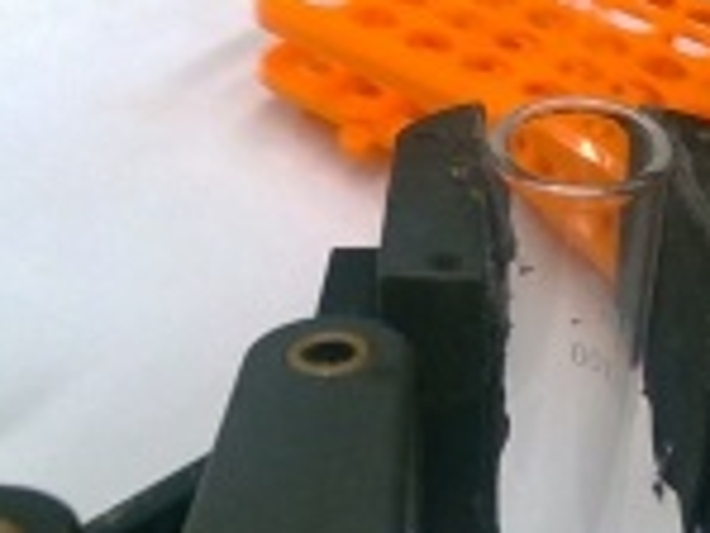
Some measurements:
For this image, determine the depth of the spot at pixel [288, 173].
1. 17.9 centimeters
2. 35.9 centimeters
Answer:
2
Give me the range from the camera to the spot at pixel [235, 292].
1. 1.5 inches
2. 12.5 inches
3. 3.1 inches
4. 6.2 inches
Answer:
2
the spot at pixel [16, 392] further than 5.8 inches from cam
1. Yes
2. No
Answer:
1
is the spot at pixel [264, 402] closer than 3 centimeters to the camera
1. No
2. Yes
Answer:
1
